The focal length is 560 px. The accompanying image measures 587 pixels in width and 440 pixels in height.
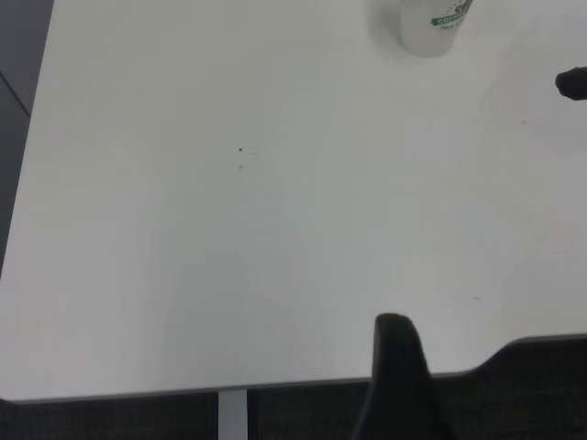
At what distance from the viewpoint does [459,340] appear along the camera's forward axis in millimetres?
480

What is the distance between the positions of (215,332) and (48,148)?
27.2cm

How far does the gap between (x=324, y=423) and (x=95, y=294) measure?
949 mm

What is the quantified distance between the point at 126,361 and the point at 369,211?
258 mm

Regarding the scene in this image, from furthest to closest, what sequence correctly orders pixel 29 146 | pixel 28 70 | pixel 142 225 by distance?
pixel 28 70 > pixel 29 146 > pixel 142 225

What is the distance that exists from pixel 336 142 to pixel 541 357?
1.075 metres

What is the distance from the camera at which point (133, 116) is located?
60.2 cm

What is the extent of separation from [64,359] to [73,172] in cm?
19.2

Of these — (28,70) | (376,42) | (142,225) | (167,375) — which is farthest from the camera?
(28,70)

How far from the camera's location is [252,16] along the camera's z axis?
663 millimetres

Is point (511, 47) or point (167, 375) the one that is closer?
point (167, 375)

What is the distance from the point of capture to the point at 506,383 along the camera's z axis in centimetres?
137.4

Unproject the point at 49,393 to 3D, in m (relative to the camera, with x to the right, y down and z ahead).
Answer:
(-0.208, 0.139, 0.473)

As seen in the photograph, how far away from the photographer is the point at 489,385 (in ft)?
4.506

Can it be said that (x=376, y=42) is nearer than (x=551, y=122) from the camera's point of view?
No

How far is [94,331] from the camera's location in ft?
1.626

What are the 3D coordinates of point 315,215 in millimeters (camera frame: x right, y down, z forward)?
(16, -10, 541)

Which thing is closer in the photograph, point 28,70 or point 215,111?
point 215,111

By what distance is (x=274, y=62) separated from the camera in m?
0.630

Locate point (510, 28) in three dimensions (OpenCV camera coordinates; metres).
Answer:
(0.238, -0.224, 0.641)

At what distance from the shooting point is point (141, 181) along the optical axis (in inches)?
22.26

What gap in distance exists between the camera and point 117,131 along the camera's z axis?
0.594 meters

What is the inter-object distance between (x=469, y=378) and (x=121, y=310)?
1.090 meters
